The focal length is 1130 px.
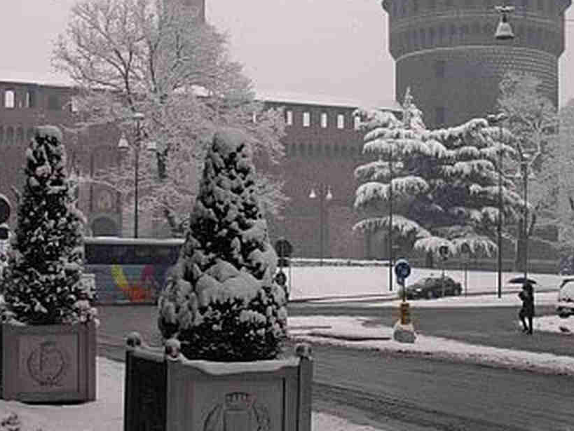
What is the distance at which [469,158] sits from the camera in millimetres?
69757

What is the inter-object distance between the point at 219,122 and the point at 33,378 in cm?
4536

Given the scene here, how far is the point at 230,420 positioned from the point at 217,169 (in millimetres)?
1874

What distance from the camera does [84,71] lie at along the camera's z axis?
182 ft

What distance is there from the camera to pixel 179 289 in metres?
8.00

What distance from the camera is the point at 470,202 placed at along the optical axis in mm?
68713

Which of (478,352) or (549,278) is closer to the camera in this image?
(478,352)

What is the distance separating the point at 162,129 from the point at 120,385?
39920 millimetres

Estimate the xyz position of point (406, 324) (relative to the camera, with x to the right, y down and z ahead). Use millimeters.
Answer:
(2864, 2598, 26893)

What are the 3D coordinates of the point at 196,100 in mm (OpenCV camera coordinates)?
(-4477, -5703, 56547)

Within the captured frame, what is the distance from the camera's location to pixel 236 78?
5929 cm

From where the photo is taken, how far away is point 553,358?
847 inches

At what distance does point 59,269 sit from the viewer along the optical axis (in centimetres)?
1315

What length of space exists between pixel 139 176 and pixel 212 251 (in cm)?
4779

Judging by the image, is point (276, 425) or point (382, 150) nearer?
point (276, 425)

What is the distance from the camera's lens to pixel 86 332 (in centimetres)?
1280

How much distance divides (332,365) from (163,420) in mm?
13194

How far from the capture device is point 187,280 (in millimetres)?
8026

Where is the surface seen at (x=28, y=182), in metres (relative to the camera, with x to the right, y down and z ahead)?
(-3.10, -0.39, 13.75)

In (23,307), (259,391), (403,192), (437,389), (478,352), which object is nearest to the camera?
(259,391)

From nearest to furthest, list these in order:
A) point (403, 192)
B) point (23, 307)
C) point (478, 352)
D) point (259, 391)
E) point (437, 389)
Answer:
1. point (259, 391)
2. point (23, 307)
3. point (437, 389)
4. point (478, 352)
5. point (403, 192)

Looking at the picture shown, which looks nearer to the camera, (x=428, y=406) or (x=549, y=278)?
(x=428, y=406)

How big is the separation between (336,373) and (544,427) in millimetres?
7135
